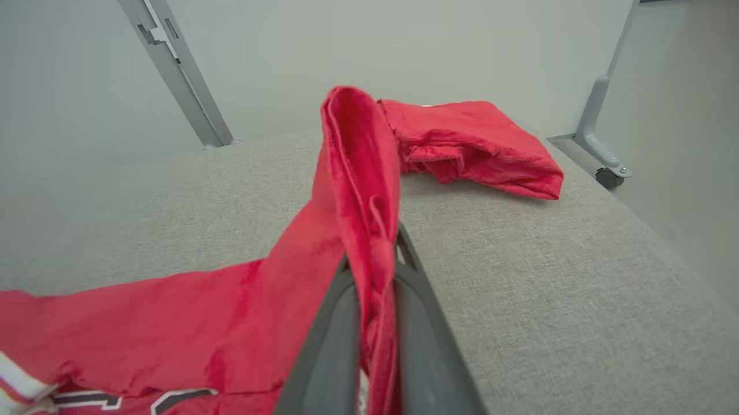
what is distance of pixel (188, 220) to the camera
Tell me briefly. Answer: In camera coordinates, pixel (188, 220) has a depth of 274 millimeters.
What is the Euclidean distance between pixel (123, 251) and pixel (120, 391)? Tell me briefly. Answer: Between pixel (123, 251) and pixel (120, 391), the distance is 141 millimeters.
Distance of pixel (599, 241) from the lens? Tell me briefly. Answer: The camera sees pixel (599, 241) at a depth of 217 millimeters.
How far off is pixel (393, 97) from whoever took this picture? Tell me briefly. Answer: The distance between the lens and pixel (393, 97) is 678 millimeters.
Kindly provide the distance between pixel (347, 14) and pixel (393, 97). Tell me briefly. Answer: The 3D distance between pixel (347, 14) and pixel (393, 97) comes to 199 millimeters.
